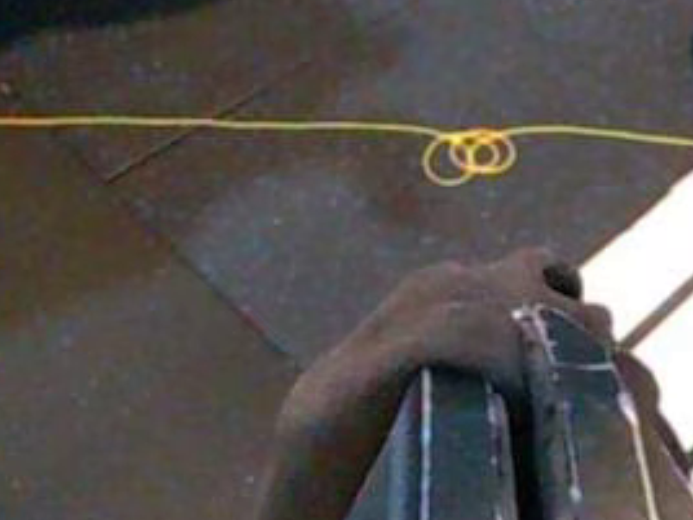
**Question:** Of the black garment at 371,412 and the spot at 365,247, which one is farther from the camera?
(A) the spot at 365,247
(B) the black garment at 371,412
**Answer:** (A) the spot at 365,247

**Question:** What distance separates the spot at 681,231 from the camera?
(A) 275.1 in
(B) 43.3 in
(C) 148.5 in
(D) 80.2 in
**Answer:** (B) 43.3 in

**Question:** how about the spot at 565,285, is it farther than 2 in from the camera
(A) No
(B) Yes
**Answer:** (B) Yes

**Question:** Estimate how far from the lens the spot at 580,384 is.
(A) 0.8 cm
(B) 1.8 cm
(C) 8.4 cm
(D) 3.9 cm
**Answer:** (C) 8.4 cm

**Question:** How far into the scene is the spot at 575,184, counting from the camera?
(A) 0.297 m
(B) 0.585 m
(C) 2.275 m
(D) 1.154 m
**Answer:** (D) 1.154 m

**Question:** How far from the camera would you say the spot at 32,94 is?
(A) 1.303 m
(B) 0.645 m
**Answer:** (A) 1.303 m

